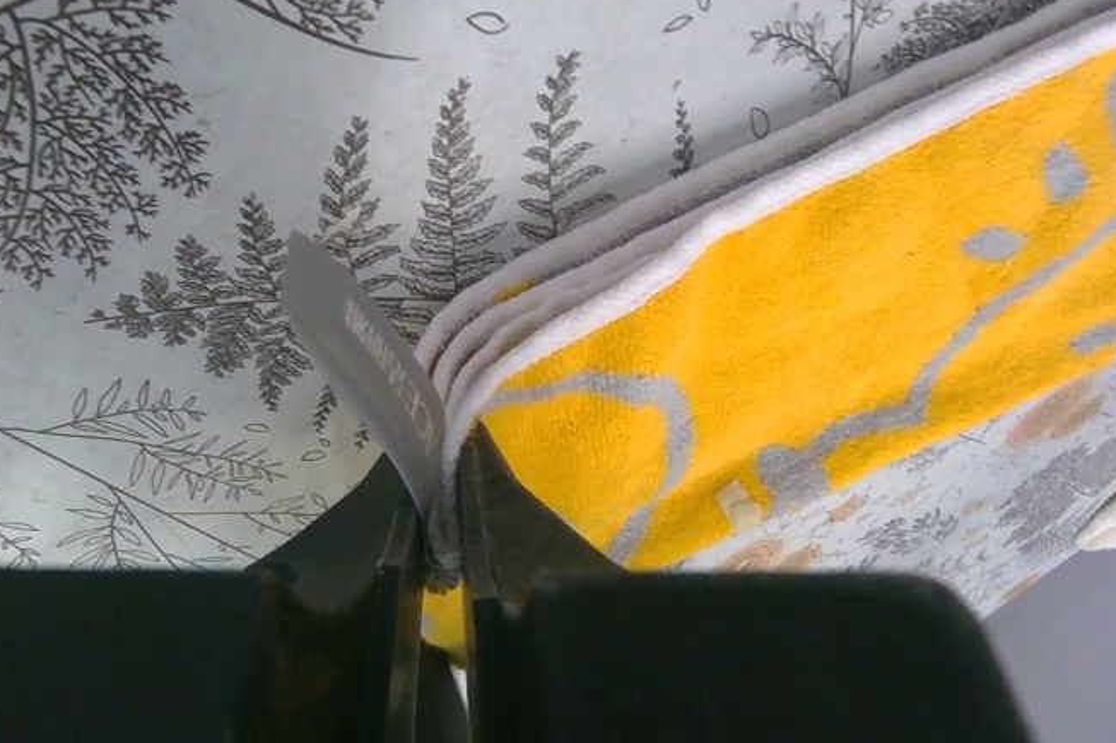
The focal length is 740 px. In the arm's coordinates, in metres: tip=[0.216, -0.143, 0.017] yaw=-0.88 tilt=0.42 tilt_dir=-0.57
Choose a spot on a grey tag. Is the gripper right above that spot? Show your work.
Grey tag: at (315, 280)
Where the gripper would land: (416, 386)
Gap right in the picture ~ -0.019 m
Gap up in the picture ~ 0.040 m
Picture right, in the arm's axes = (cos(yaw), sin(yaw)) = (cos(-0.88), sin(-0.88)) = (0.637, -0.771)
Picture up, in the arm's axes = (-sin(yaw), cos(yaw)) = (0.771, 0.637)
Move = gap right * picture right + gap up * picture up = -0.019 * (0.637, -0.771) + 0.040 * (0.771, 0.637) = (0.019, 0.040) m
New position = tip + move = (0.216, -0.143) + (0.019, 0.040) = (0.235, -0.103) m
Length of the move = sqrt(0.019**2 + 0.040**2) = 0.044 m
Lined up (within 0.02 m)? 0.044 >= 0.02, so no
